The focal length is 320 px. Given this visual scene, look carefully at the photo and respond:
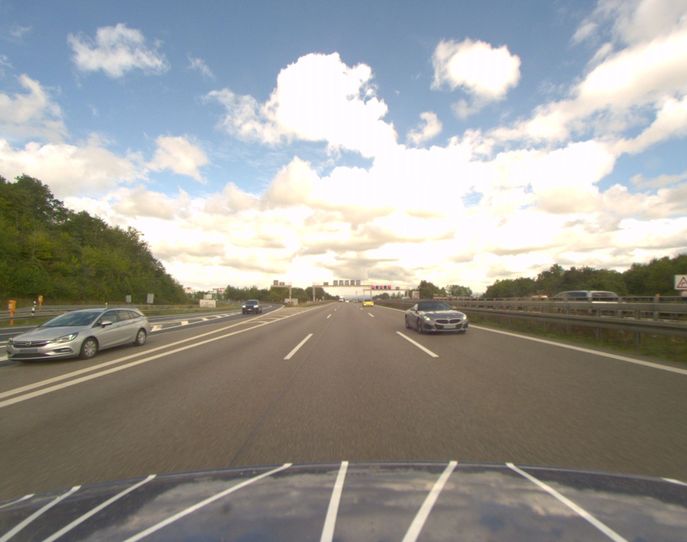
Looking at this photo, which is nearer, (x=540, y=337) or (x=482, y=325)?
(x=540, y=337)

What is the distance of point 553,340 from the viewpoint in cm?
1058

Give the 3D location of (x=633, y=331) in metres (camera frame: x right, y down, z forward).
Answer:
(7.43, 1.58, 8.03)

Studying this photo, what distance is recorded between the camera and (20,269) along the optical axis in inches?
1774

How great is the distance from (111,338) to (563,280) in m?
85.9

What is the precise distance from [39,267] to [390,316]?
53.5 m

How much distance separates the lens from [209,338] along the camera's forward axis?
14303 millimetres

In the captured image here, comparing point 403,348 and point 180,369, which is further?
point 403,348

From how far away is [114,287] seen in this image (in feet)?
204

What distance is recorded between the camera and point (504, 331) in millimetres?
13959

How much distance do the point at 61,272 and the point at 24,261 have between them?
564cm

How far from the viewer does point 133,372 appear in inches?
304

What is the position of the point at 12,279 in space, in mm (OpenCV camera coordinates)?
(-42843, 1231, 42014)

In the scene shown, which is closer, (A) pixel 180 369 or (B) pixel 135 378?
(B) pixel 135 378

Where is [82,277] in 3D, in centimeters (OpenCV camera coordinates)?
(-4607, 139, 5731)

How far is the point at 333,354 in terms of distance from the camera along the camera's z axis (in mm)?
9219

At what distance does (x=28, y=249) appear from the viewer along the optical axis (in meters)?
50.5

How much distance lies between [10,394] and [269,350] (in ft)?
19.4

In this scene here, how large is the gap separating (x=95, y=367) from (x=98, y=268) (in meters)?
67.3

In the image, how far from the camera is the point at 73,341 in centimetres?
869

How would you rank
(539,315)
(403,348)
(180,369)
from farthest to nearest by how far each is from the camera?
(539,315)
(403,348)
(180,369)

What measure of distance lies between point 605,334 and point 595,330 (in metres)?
1.25

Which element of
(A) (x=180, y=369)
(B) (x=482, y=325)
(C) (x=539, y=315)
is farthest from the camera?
(B) (x=482, y=325)
